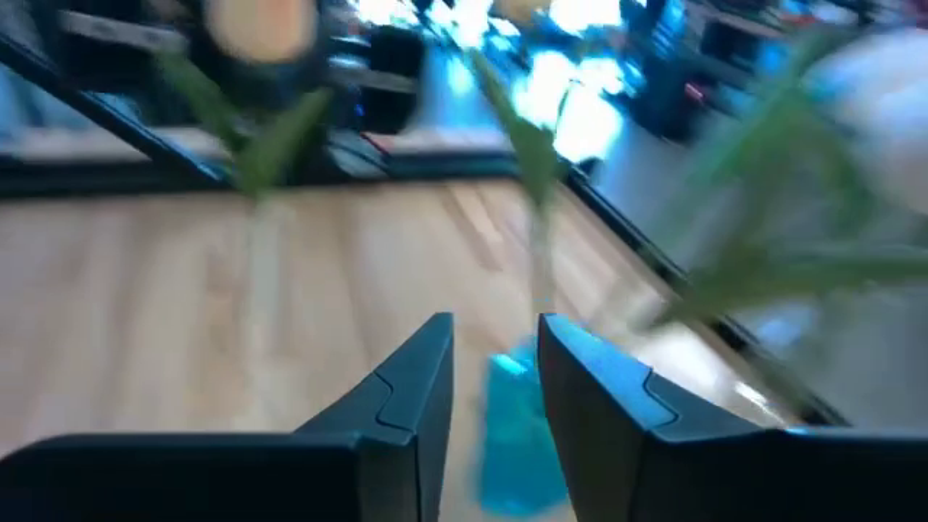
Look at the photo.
**Question:** If a tool sits on the left side of the cream-headed tulip at (255, 35) in the camera's view and pushes it sideways, will the cream-headed tulip at (255, 35) move away from the gripper?
A: no
B: yes
**Answer:** A

**Question:** If the photo were rotated 90 degrees clockwise, which would be further right: the cream-headed tulip at (255, 35) or the leaf at (271, 145)?
A: the leaf
B: the cream-headed tulip
**Answer:** B

